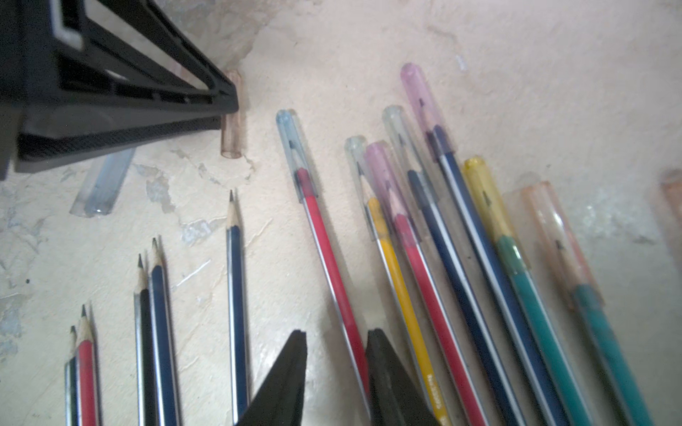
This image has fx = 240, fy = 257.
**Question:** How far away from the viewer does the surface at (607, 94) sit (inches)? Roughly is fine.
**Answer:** 4 in

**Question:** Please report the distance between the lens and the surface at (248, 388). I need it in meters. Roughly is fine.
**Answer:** 0.11 m

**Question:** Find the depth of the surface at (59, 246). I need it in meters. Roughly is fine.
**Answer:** 0.15 m

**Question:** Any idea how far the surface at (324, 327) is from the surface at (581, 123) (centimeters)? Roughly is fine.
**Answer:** 14 cm

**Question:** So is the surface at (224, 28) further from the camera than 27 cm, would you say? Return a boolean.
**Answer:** False

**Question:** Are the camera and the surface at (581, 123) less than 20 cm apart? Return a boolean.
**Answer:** True

